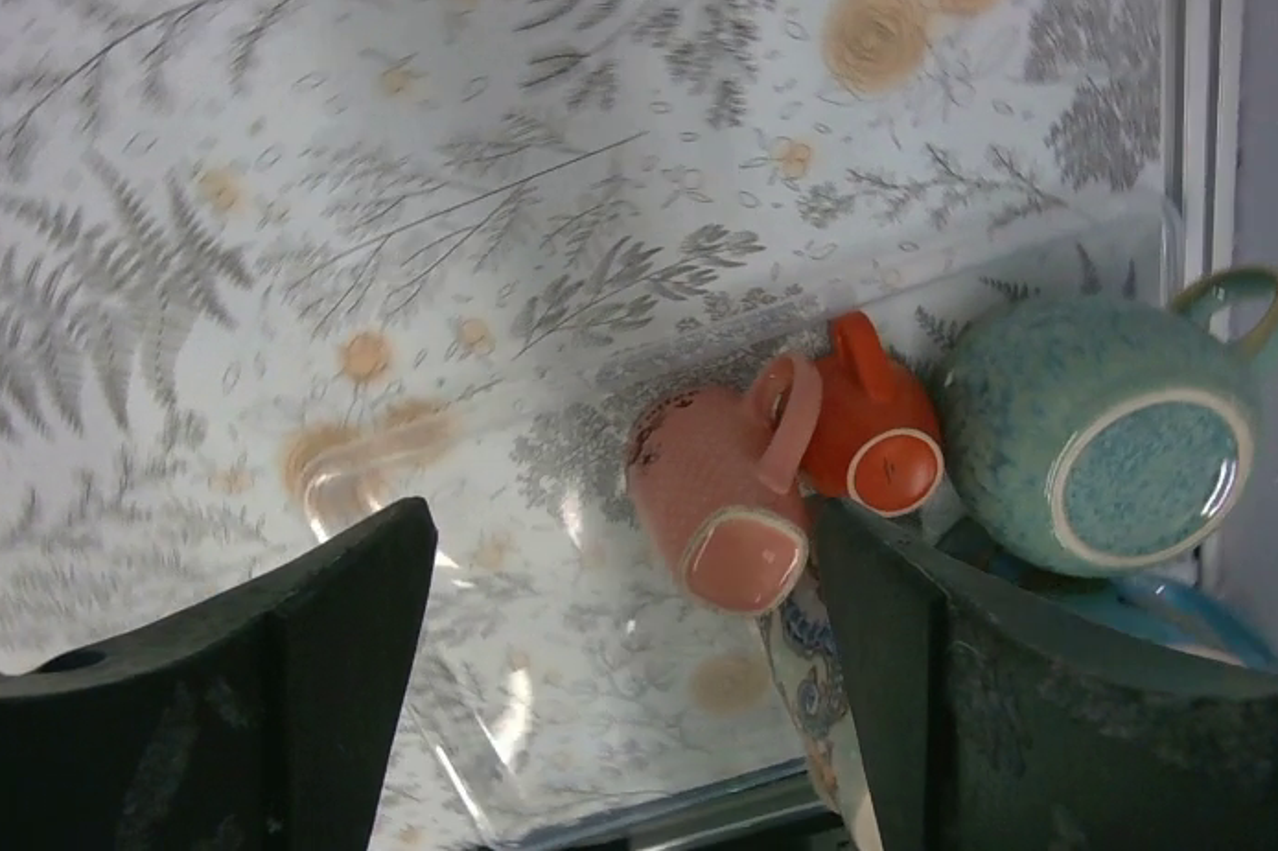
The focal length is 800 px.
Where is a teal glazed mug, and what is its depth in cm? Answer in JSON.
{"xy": [1100, 400], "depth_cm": 26.7}
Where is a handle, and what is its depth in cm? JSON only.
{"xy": [790, 380], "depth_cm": 30.0}
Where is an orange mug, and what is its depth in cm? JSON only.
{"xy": [871, 463], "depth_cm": 30.2}
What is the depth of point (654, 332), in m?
0.333
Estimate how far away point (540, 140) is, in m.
0.300
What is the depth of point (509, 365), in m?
0.332
